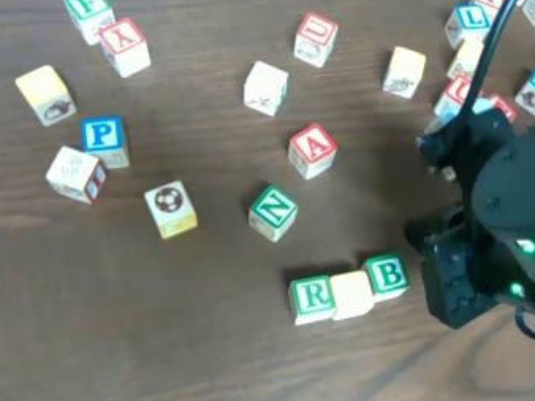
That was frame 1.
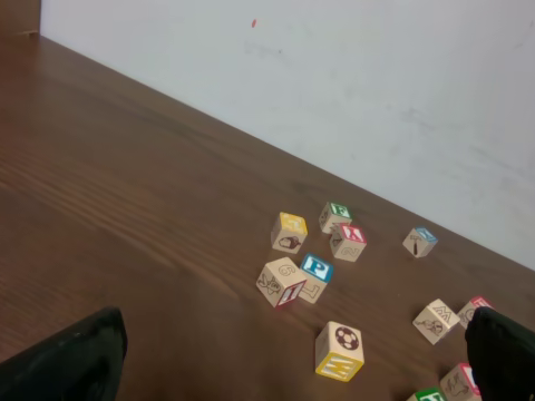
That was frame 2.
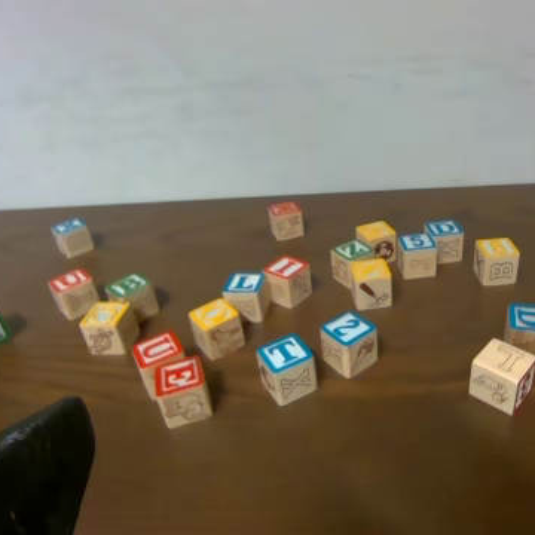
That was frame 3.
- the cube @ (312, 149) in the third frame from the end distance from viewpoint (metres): 0.43
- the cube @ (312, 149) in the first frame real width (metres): 0.04
